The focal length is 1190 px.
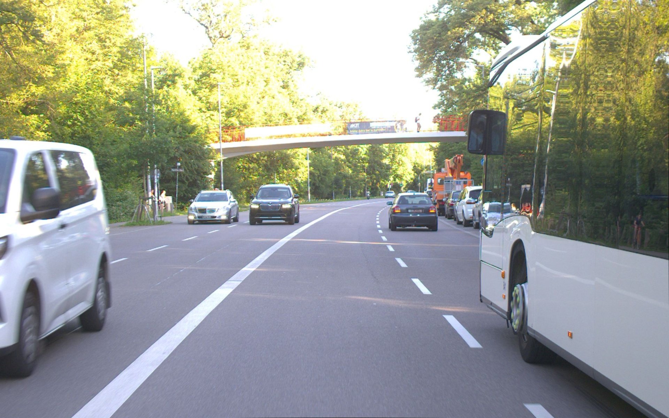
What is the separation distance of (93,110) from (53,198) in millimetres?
48891

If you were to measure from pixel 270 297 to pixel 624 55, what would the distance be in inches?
395

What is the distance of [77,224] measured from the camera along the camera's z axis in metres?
11.0

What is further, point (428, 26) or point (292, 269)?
point (428, 26)

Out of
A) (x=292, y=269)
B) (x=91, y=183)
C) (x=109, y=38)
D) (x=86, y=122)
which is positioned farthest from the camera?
(x=109, y=38)

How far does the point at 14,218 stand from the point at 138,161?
43990mm

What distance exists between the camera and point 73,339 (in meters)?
10.8

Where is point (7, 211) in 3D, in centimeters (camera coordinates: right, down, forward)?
(-282, 6, 1035)

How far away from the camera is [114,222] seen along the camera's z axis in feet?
42.2

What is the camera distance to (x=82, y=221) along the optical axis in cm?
1125

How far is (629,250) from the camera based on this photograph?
6.94 m

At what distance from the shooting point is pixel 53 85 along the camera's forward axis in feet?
171

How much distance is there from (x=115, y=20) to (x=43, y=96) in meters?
22.7

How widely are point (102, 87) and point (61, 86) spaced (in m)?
6.50

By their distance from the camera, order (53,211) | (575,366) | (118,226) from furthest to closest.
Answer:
(118,226) → (53,211) → (575,366)

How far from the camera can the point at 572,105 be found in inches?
350

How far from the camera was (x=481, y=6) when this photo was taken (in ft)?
235

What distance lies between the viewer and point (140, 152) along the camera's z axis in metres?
51.3

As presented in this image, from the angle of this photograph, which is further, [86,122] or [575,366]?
[86,122]

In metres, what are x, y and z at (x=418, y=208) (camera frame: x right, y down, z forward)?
(3.04, 0.12, 42.11)

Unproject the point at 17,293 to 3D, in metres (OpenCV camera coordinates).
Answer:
(-2.53, 0.71, 9.60)

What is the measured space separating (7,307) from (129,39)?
63.8m

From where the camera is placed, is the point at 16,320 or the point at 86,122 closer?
the point at 16,320
